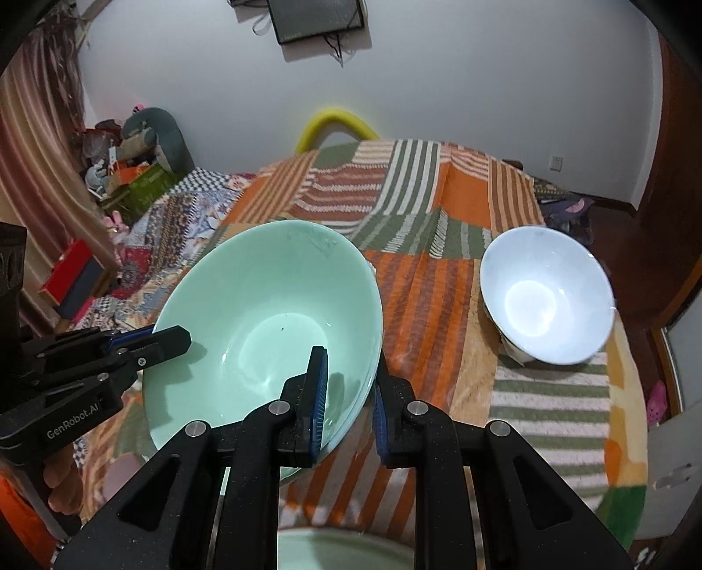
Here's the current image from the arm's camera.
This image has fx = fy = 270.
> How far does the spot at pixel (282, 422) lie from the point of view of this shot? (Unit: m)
0.072 m
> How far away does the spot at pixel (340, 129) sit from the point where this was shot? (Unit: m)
1.185 m
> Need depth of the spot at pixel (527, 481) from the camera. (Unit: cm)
4.4 cm
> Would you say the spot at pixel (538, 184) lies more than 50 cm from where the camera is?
Yes
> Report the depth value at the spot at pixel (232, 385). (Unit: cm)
15.5 cm
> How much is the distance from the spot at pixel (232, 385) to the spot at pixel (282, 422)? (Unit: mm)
100 mm
